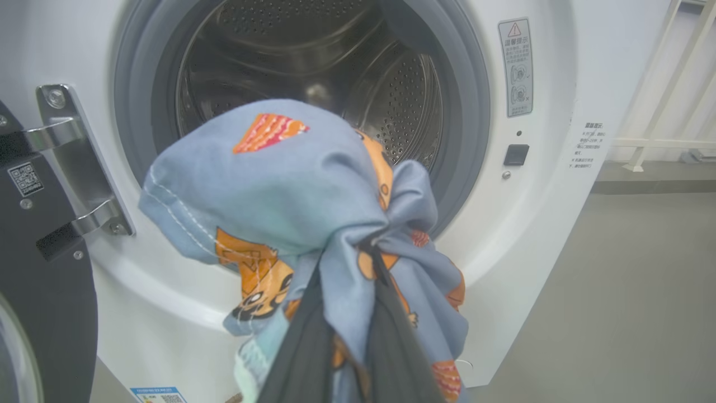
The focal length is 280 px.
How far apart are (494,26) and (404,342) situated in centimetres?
25.2

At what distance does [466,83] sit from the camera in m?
0.23

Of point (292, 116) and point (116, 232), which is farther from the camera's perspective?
point (116, 232)

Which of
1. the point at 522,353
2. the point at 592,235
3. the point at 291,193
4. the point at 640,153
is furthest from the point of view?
the point at 640,153

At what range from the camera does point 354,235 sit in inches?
2.64

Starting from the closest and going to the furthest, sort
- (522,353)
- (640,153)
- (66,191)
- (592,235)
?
(66,191) → (522,353) → (592,235) → (640,153)

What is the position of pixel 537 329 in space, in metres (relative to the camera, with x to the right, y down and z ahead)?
(0.413, 0.311, 0.601)

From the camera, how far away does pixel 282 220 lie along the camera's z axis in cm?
7.2

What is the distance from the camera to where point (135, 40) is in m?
0.19

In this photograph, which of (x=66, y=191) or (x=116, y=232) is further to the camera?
(x=116, y=232)

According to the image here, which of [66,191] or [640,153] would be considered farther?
[640,153]

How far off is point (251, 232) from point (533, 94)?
27.6 centimetres

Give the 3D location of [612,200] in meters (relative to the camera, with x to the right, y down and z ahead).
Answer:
(1.112, 0.031, 1.133)

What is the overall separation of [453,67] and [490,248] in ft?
0.69

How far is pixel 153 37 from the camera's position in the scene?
0.19 metres

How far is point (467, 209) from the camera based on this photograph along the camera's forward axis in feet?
0.99

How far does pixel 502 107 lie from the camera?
0.821ft

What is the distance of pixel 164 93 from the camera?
0.23 m

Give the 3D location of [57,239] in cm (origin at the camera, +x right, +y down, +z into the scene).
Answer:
(-23.3, 3.6, 20.1)

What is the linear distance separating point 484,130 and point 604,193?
1356mm

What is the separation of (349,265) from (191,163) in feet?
0.18

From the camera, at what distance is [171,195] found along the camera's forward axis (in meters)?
0.09

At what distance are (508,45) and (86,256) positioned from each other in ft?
1.29
